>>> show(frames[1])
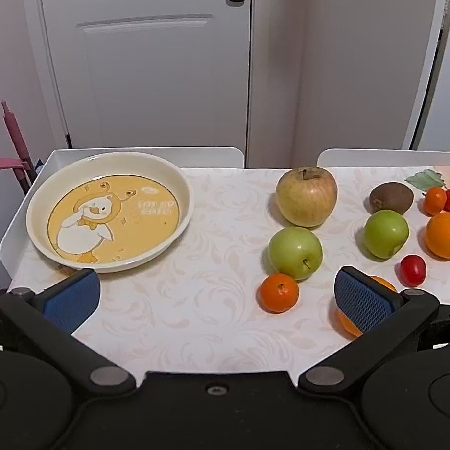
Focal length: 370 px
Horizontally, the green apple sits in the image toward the right.
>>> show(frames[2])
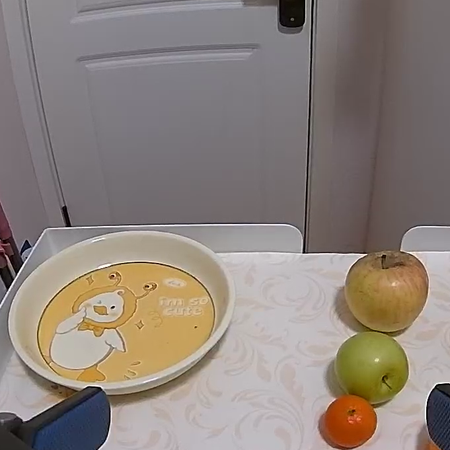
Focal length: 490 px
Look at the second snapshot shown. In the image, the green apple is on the right.
